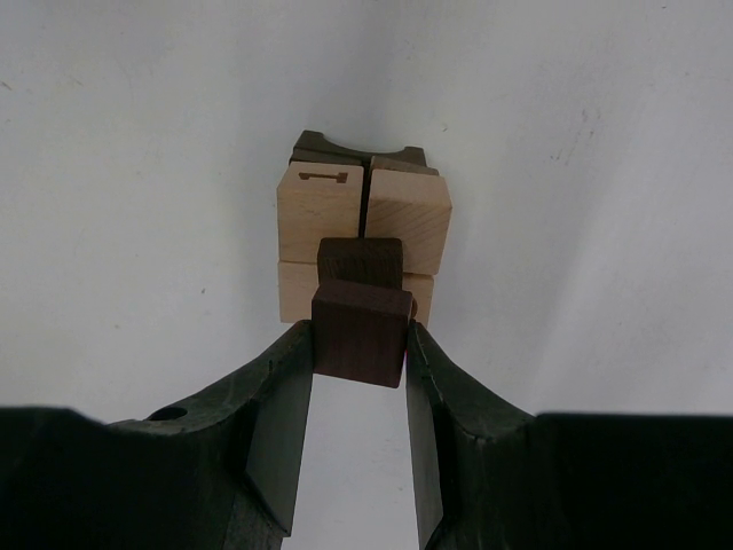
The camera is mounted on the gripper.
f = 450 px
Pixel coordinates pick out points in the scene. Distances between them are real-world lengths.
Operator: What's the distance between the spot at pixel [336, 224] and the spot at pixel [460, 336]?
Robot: about 15.1 cm
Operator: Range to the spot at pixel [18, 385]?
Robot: about 32.0 cm
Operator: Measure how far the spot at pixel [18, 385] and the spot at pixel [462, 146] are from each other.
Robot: about 34.6 cm
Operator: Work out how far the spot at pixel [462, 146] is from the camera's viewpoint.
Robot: about 22.1 cm
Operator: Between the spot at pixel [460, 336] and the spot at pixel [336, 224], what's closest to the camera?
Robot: the spot at pixel [336, 224]
